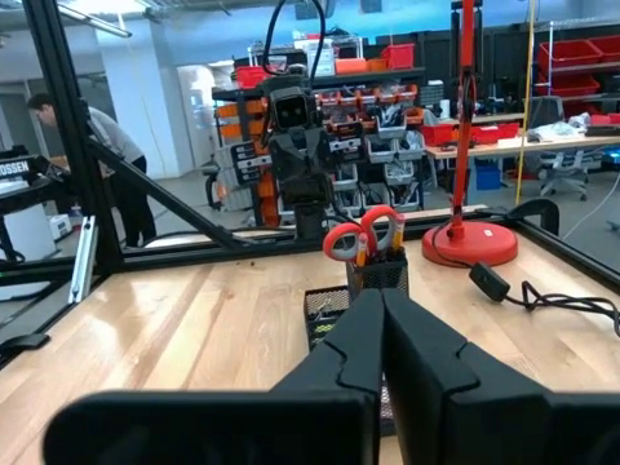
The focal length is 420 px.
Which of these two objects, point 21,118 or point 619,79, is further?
point 21,118

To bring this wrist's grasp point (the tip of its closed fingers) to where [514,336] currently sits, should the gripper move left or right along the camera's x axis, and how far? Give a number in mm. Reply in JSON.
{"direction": "right", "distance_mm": 197}

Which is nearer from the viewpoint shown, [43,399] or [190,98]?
[43,399]

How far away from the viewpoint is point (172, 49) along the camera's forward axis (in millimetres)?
4892

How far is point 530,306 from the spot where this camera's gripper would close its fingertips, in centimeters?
43.7

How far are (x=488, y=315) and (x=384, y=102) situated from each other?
6.054 ft

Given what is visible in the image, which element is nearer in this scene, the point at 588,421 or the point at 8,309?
the point at 588,421

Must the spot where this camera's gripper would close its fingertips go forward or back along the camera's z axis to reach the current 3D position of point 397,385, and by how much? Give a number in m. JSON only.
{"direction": "back", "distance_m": 0.024}

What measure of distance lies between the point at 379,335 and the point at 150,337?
0.501 m

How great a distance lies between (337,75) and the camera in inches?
84.34

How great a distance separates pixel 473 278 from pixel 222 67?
16.699ft

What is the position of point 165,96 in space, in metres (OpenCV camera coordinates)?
(-1.669, -1.589, 4.984)

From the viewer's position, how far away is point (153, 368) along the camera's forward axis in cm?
45.5

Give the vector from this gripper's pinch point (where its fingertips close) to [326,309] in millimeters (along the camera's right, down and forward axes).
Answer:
(3, 75, 405)

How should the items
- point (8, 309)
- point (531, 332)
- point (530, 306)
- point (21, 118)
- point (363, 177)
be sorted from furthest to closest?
point (21, 118), point (8, 309), point (363, 177), point (530, 306), point (531, 332)

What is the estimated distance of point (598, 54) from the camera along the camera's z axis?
142.59 inches

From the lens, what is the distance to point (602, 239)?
2645mm

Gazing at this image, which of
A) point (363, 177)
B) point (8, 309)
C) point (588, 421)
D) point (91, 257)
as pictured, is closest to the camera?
point (588, 421)

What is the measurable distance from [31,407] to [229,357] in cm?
18.9

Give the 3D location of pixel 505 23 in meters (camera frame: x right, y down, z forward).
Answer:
(2.018, -2.151, 4.157)

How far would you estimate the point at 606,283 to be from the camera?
495 millimetres

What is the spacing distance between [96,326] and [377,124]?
72.49 inches

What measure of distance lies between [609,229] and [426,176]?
142.4 centimetres

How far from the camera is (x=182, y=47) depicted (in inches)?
192.21

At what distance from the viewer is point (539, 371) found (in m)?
0.366

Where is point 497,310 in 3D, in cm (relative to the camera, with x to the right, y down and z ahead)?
(22.2, 9.2, 47.8)

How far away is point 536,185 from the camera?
12.063 ft
